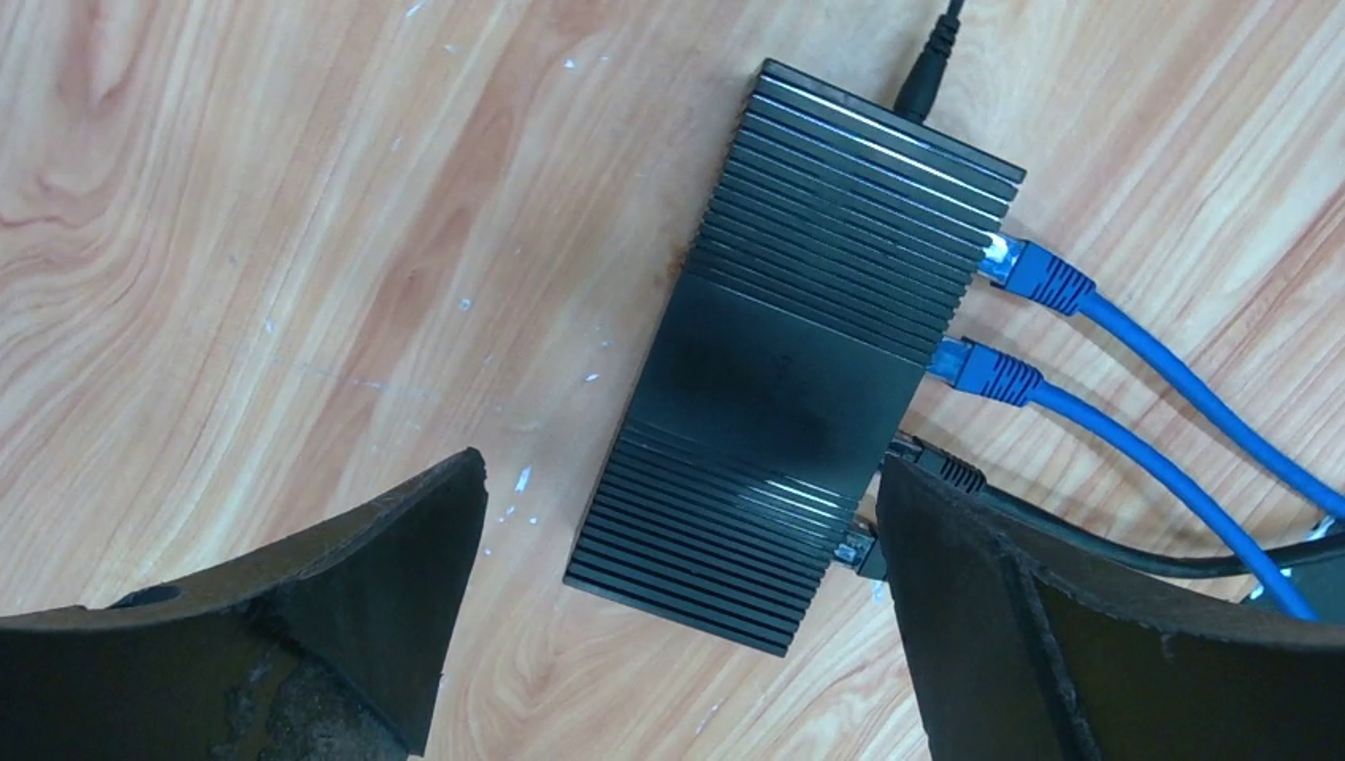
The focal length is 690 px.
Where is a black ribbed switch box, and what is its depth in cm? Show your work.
Location: (857, 210)
Opposite edges: (675, 621), (894, 116)
Span in the image = √((894 − 675)² + (621 − 116)²) = 550 px
Actual span ≈ 13.7 cm
Distance = focal length × actual span / span in the image = 690 × 13.7 / 550 = 17.2 cm
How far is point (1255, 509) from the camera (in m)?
0.21
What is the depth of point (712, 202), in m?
0.16
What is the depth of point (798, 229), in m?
0.16
